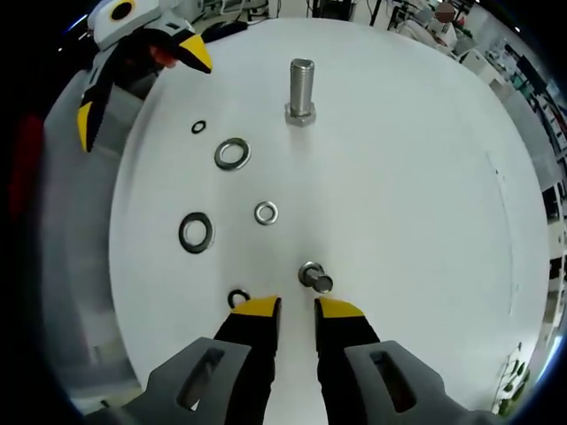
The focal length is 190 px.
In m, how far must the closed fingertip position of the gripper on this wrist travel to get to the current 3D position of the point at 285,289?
0.015

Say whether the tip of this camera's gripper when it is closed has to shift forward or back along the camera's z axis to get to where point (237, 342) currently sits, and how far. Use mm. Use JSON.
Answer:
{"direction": "back", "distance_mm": 62}

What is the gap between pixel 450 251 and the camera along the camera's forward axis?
14.1 centimetres

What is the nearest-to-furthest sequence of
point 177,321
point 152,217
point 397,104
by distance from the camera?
point 177,321
point 152,217
point 397,104

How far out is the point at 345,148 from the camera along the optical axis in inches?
6.49

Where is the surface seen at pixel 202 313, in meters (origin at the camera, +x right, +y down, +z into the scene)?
(-0.074, 0.082, 0.130)

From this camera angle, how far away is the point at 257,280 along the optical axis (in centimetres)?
13.8

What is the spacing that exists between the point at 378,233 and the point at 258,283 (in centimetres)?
10.6

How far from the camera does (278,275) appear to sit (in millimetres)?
139

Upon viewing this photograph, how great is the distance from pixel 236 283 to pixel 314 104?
193mm

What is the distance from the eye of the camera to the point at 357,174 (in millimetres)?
158

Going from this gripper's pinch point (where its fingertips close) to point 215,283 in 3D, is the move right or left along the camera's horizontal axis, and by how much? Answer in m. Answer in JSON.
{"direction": "left", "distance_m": 0.065}

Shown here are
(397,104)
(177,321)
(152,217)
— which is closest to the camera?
(177,321)

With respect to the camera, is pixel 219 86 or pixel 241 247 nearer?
pixel 241 247

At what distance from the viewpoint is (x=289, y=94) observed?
7.18 inches

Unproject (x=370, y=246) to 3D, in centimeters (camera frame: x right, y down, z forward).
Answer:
(6.6, 2.5, 14.4)

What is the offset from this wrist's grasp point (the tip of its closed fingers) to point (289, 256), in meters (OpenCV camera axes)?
(-0.005, -0.031, 0.017)

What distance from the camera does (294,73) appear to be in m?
0.116

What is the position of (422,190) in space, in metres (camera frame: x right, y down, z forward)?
(0.133, -0.026, 0.156)

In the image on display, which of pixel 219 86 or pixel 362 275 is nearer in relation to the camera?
pixel 362 275

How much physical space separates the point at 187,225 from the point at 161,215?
0.115 feet

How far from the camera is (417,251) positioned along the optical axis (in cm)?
14.2

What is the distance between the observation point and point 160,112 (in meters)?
0.184

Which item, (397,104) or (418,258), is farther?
(397,104)

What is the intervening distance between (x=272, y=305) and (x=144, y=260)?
142mm

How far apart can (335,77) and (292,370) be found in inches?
12.83

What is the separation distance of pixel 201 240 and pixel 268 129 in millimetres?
120
